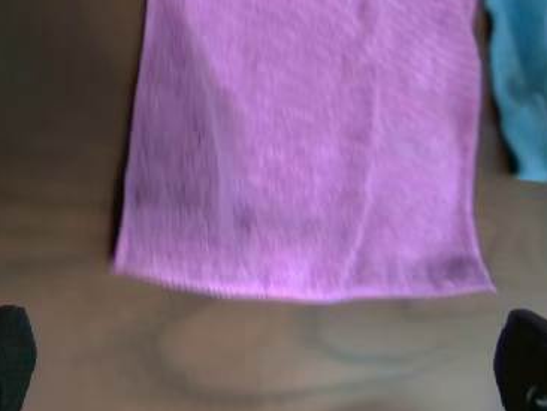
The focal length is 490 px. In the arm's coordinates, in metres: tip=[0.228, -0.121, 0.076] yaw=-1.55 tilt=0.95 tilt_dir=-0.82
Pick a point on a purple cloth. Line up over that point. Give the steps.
Purple cloth: at (298, 186)
Going straight down, the gripper lands at: (59, 286)
Gap right in the picture: about 0.114 m
Gap up in the picture: about 0.040 m
Picture right, in the arm's axes = (cos(yaw), sin(yaw)) = (cos(-1.55), sin(-1.55)) = (0.021, -1.000)
Picture up, in the arm's axes = (-sin(yaw), cos(yaw)) = (1.000, 0.021)
Move = gap right * picture right + gap up * picture up = 0.114 * (0.021, -1.000) + 0.040 * (1.000, 0.021) = (0.042, -0.113) m
New position = tip + move = (0.228, -0.121) + (0.042, -0.113) = (0.270, -0.234) m
Length of the move = sqrt(0.042^2 + (-0.113)^2) = 0.121 m
Lined up before moving (within 0.02 m)? 0.121 >= 0.02, so no
